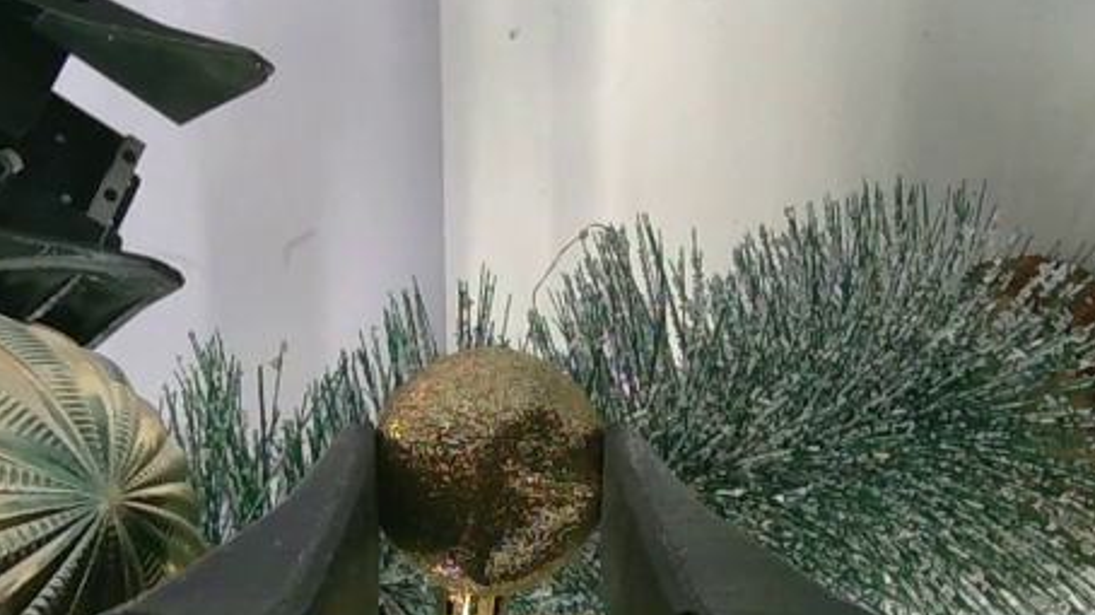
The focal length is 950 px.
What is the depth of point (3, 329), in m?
0.130
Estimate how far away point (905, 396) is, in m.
0.218
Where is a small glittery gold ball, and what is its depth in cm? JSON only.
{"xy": [490, 430], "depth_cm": 13.4}
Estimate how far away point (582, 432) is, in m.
0.139
